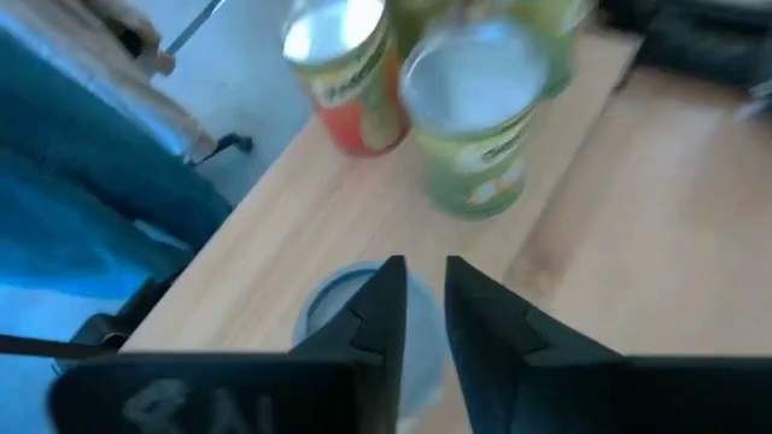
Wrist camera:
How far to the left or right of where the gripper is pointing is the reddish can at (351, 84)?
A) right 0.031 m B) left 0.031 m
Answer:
B
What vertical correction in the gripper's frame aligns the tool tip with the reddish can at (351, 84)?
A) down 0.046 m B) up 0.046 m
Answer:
B
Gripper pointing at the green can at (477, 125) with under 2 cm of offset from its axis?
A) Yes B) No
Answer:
B
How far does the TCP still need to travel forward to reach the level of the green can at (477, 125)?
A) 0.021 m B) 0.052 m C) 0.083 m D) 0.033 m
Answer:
C
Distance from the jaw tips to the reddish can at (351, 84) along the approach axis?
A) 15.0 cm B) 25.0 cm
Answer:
A
